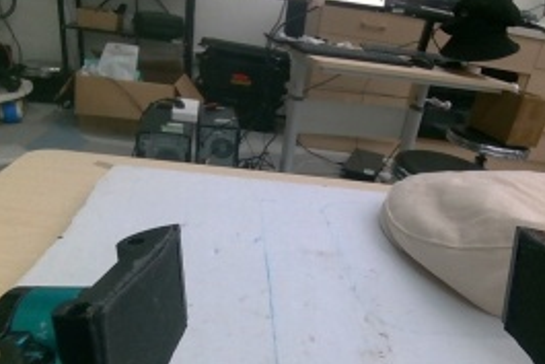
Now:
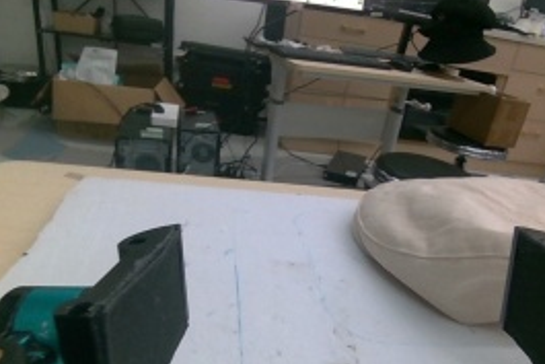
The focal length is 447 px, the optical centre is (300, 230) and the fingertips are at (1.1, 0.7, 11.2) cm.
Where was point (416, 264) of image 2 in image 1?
[447, 254]
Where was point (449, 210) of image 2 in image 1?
[481, 202]
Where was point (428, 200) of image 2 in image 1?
[459, 191]
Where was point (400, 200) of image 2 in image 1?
[429, 191]
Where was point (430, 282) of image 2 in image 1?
[462, 273]
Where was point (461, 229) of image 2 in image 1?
[496, 219]
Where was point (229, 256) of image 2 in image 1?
[258, 243]
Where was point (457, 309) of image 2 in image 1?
[489, 300]
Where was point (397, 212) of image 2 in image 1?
[428, 203]
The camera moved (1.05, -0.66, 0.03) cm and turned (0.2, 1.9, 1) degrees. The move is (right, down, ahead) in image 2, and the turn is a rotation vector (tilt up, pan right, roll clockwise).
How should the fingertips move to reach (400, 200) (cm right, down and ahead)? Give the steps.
Match in image 1: (429, 191)
Lens distortion: small, but the point shifts too little to triangulate reliably
Estimated depth ≈ 33.8 cm
Right of the camera = (x − centre x) × depth / focal length = (400 − 300) × 33.8 / 447 = 7.6 cm
Down from the camera = (y − centre y) × depth / focal length = (200 − 230) × 33.8 / 447 = -2.3 cm
Offset = (right, down, depth) − fingertips = (7.6, -2.3, 33.8) − (1.1, 0.7, 11.2) = (6.5, -3.0, 22.6) cm
Between the fingers? no
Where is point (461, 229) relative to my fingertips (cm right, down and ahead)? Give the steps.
Match in image 1: (496, 219)
Lens distortion: small
With the camera's turn undone = (496, 219) rotated by (-0.2, -1.9, -1) degrees = (478, 217)
Shift in x = 478 − 461 = 17 px
Pixels from centre = 478 − 300 = 178 px
Depth = (focal length × move right − pixels from centre × move ahead) / shift = (447 × 1.05 − 178 × 0.03) / 17 = (469.35 − 5.34) / 17 = 464.01 / 17 = 27.3 cm
Right of the camera = (x − centre x) × depth / focal length = (461 − 300) × 27.3 / 447 = 9.8 cm
Down from the camera = (y − centre y) × depth / focal length = (229 − 230) × 27.3 / 447 = -0.1 cm
Offset = (right, down, depth) − fingertips = (9.8, -0.1, 27.3) − (1.1, 0.7, 11.2) = (8.7, -0.8, 16.1) cm
Between the fingers? no
